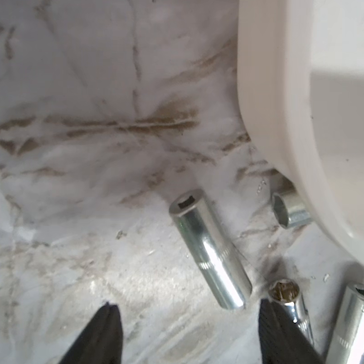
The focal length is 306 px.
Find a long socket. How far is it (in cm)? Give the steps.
Pixel: (209, 251)
Opposite edges: (182, 194), (244, 307)
Size in the image = √((244 - 182)² + (307 - 194)²) = 129 px
Physical size ≈ 5.5 cm
Depth = focal length · physical size / size in the image = 306 · 5.5 / 129 = 13.0 cm
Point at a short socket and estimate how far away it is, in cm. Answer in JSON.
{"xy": [291, 212], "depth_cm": 12.7}
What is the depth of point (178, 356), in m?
0.142
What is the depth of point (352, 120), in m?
0.136
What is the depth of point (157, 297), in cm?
13.5
